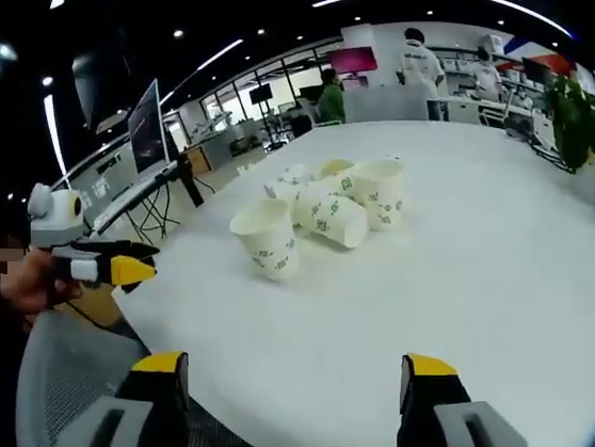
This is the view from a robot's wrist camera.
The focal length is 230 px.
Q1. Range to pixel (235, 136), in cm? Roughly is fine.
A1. 465 centimeters

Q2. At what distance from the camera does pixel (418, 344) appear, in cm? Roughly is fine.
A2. 16 centimeters

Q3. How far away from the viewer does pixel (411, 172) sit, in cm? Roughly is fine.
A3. 43 centimeters

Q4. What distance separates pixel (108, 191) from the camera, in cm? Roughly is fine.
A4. 409 centimeters

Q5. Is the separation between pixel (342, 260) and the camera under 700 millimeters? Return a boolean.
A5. true

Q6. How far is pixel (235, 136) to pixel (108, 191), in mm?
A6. 3513 millimeters

